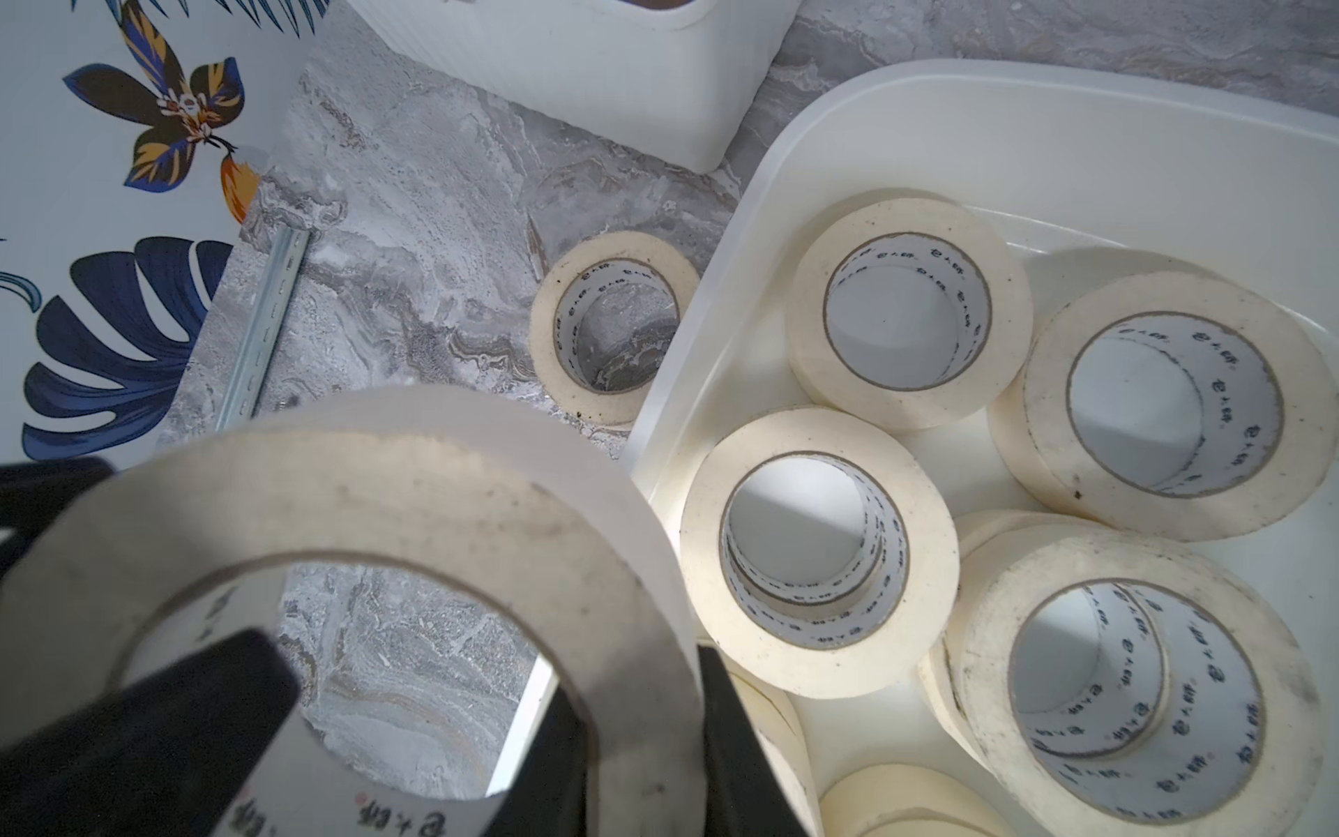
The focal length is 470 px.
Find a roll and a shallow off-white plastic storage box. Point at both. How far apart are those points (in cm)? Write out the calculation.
Roll: pixel (909, 306), depth ≈ 28.6 cm
Shallow off-white plastic storage box: pixel (653, 77), depth ≈ 24.8 cm
Gap in the image plane ≈ 18.9 cm
Depth gap = 28.6 - 24.8 = 3.8 cm
Total distance = sqrt(gap in the image plane^2 + depth gap^2) = sqrt(18.9^2 + 3.8^2) = 19.3 cm
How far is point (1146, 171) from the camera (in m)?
0.231
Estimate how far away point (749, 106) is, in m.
0.319
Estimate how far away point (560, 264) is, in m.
0.324
